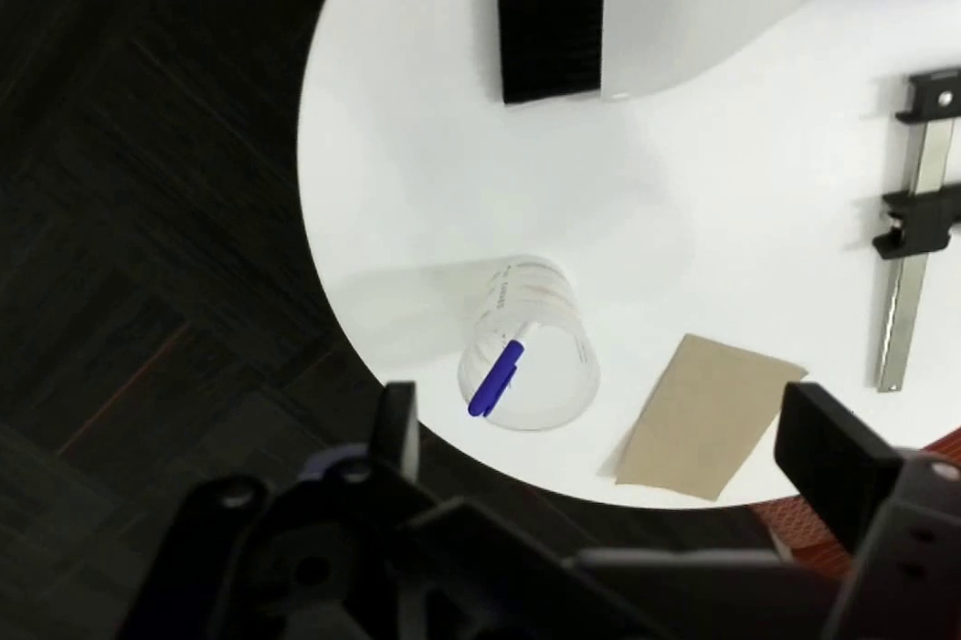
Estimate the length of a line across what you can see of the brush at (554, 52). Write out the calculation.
Physical span ≈ 6.1 cm
Edge pixels: (500, 52), (600, 52)
Span in pixels = 600 - 500 = 100 px
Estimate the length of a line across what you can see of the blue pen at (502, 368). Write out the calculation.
Physical span ≈ 7.1 cm
Edge pixels: (474, 416), (531, 323)
Span in pixels = √((531 - 474)² + (416 - 323)²) = 109 px
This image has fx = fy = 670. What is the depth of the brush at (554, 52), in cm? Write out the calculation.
Depth = focal length × physical span / span in pixels = 670 × 6.1 / 100 = 40.9 cm
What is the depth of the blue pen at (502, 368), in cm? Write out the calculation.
Depth = focal length × physical span / span in pixels = 670 × 7.1 / 109 = 43.6 cm
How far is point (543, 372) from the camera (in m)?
0.444
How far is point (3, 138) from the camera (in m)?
1.213
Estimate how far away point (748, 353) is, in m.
0.539
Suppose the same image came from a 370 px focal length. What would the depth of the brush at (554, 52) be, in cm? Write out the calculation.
Depth = focal length × physical span / span in pixels = 370 × 6.1 / 100 = 22.6 cm
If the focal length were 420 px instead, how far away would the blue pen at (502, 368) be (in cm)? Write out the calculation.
Depth = focal length × physical span / span in pixels = 420 × 7.1 / 109 = 27.4 cm
